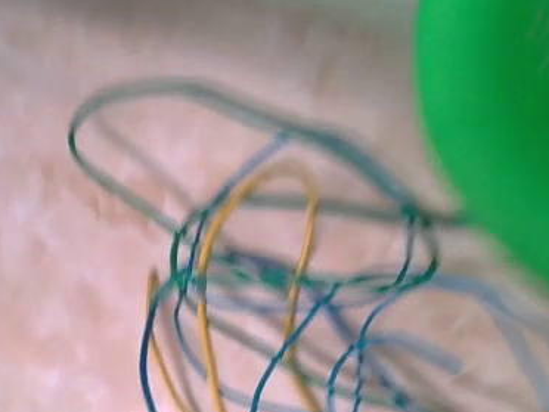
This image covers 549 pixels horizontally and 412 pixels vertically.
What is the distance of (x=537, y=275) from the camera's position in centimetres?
12.2

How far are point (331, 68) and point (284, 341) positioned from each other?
116 millimetres

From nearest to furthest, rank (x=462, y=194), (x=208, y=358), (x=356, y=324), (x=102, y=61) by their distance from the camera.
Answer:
(x=462, y=194)
(x=356, y=324)
(x=208, y=358)
(x=102, y=61)

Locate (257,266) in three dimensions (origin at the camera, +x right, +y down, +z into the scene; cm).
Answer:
(-0.7, 2.6, 24.9)

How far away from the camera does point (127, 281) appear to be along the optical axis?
0.27m

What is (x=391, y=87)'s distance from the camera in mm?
238

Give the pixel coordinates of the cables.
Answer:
[287, 331]

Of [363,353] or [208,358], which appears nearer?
[363,353]

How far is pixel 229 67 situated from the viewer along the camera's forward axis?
0.27 meters

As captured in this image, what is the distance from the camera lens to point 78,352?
0.28 metres

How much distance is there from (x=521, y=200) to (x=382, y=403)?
0.12 meters

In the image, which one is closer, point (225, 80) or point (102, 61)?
point (225, 80)

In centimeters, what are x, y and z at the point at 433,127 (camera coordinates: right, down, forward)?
(3.6, -1.8, 13.3)

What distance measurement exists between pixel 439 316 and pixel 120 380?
5.84 inches

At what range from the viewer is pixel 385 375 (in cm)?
22.2

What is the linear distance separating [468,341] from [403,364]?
26 millimetres

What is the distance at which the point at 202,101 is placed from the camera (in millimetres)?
271

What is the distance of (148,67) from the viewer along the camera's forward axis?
0.935 ft
